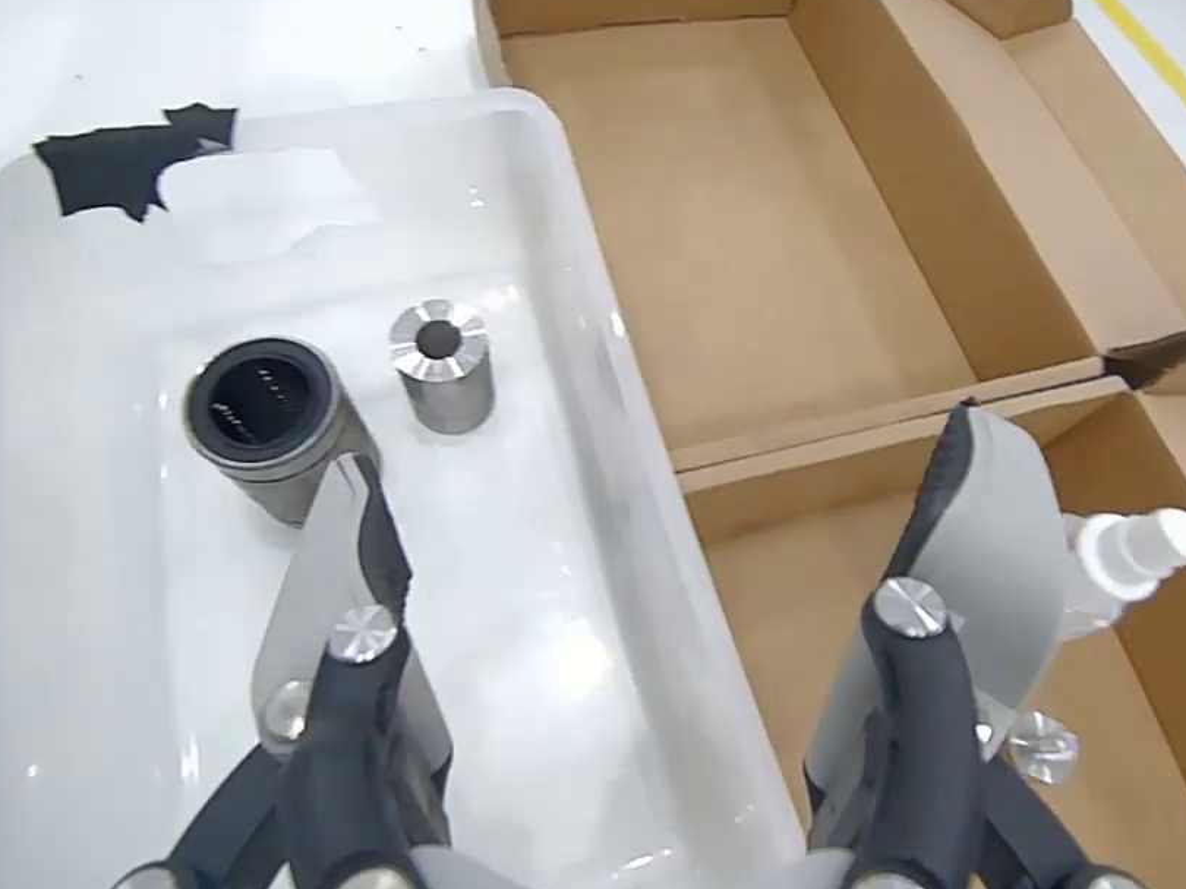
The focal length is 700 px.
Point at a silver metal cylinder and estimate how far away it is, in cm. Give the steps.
Pixel: (437, 344)
Opposite edges: (435, 299), (447, 434)
Apparent size = √((447 - 435)² + (434 - 299)²) = 136 px
Actual size ≈ 5.9 cm
Depth = focal length × actual size / apparent size = 700 × 5.9 / 136 = 30.4 cm
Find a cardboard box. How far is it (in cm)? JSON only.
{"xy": [873, 183], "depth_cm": 40.5}
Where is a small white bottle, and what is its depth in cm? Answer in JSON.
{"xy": [1120, 554], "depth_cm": 19.2}
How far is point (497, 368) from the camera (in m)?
0.33
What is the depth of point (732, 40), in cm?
43.9
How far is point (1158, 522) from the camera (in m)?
0.18
